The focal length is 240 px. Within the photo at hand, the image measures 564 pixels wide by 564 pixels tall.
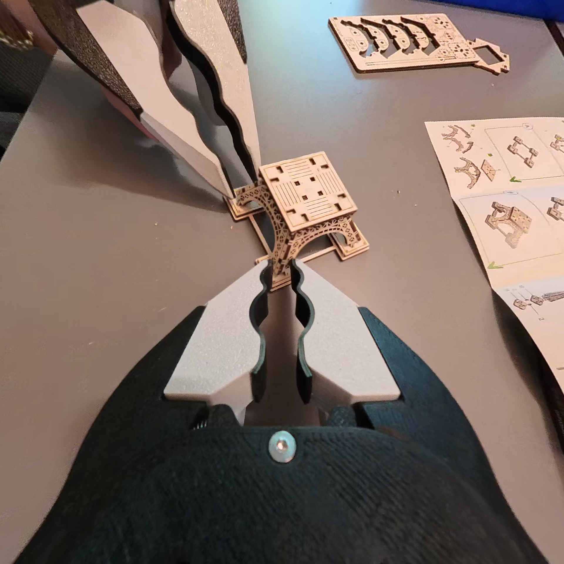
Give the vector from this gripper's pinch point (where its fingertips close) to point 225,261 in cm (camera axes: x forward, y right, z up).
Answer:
(1.1, -3.9, 0.0)

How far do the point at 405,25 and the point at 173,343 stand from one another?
42.9cm

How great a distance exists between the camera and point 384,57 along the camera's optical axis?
0.849 ft

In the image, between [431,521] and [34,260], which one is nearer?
[431,521]

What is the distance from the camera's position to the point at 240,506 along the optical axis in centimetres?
4.2

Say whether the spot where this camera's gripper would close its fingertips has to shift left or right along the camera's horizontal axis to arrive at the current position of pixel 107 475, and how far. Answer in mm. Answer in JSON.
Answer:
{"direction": "left", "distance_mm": 36}

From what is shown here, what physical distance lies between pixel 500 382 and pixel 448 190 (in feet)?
0.527

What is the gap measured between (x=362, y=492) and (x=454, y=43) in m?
0.450

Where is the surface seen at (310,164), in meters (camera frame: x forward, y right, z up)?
(0.151, 0.018, 0.075)

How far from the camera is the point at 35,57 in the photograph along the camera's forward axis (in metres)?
0.236

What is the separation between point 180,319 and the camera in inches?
5.80

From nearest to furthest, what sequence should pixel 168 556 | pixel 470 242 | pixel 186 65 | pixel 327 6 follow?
pixel 168 556, pixel 470 242, pixel 186 65, pixel 327 6

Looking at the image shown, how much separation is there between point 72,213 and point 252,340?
0.166 meters

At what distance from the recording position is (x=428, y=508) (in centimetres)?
4.2

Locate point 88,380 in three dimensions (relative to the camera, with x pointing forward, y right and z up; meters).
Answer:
(0.130, -0.106, -0.054)

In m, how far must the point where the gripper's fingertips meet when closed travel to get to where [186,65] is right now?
0.216

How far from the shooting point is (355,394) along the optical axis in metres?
0.064

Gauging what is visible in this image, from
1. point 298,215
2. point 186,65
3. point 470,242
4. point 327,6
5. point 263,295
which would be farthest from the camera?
point 327,6

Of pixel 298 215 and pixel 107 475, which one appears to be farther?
pixel 298 215

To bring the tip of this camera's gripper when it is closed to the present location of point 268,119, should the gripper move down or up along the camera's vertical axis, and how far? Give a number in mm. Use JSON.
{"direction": "up", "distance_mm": 131}

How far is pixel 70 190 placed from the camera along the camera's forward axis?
164mm

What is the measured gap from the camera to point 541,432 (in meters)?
0.156

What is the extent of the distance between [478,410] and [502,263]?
0.373 feet

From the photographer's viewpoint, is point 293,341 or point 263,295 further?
point 293,341

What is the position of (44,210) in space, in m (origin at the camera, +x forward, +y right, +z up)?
(0.156, -0.157, 0.047)

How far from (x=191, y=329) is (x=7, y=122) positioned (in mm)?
1235

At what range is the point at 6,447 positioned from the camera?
11.6cm
